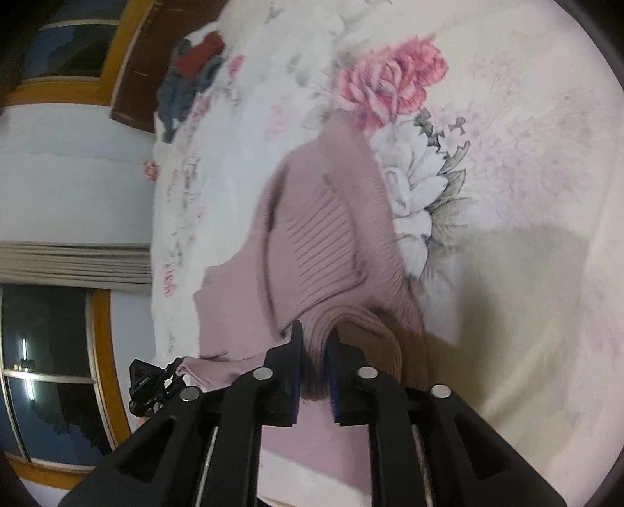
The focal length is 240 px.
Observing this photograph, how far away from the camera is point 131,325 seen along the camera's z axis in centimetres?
125.0

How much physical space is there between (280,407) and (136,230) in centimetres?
194.1

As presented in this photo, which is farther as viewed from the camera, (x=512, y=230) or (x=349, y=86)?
(x=349, y=86)

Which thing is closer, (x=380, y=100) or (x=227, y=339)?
(x=380, y=100)

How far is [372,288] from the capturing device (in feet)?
0.501

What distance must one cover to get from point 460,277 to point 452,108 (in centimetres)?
10.9

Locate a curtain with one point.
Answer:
(70, 265)

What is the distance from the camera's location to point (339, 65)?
0.614 ft

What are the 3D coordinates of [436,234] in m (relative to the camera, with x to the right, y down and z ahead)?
(0.074, -0.018, 0.128)

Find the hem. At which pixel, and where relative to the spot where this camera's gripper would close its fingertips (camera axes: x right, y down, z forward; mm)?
(367, 332), offset (29, 0, -4)

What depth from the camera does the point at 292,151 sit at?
9.48 inches

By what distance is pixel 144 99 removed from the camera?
41.87 inches

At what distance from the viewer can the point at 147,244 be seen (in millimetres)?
1415

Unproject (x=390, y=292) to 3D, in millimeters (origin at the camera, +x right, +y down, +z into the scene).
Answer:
(49, 17, 143)

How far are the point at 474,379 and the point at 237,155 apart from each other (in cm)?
45.1

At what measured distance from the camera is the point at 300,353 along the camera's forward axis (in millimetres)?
105

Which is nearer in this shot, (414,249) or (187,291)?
(414,249)

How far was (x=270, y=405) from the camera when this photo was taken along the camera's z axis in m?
0.072

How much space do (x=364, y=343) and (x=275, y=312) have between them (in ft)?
0.460
